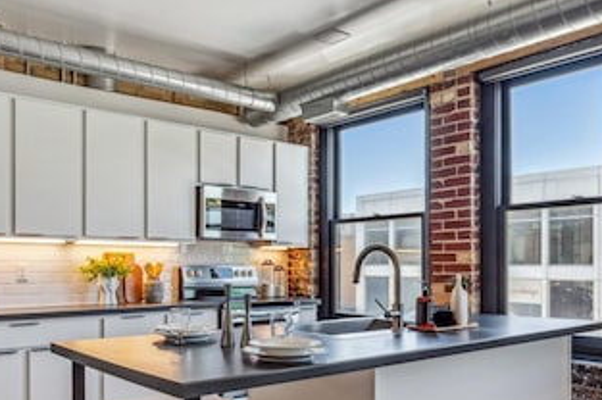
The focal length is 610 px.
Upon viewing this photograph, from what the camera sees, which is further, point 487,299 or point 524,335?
point 487,299

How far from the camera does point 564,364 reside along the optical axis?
330 cm

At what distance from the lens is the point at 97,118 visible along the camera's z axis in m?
4.29

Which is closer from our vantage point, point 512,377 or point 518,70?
point 512,377

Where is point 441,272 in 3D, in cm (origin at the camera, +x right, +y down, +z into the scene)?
(100, 54, 446)

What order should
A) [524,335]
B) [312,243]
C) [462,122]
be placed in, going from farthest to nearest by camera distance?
1. [312,243]
2. [462,122]
3. [524,335]

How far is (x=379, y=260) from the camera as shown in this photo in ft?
16.6

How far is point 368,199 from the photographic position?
210 inches

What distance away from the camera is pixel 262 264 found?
5702 millimetres

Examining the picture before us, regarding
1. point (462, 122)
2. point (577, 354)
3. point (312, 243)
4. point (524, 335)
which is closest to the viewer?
point (524, 335)

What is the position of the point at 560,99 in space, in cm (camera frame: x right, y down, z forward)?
(166, -64, 414)

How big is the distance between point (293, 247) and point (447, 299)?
5.77 ft

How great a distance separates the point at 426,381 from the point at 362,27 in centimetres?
251

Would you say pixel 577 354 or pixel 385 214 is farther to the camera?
pixel 385 214

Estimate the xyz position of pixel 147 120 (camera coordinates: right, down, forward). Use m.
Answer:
(-1.17, -0.59, 4.56)

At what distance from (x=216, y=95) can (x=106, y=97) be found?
0.86m

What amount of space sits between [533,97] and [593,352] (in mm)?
1708

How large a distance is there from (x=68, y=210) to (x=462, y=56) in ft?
8.98

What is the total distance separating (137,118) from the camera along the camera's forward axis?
4515mm

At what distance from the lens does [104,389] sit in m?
3.86

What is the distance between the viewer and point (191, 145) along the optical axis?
15.9ft

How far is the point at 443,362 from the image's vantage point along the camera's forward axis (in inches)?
101

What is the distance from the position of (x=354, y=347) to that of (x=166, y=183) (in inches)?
110
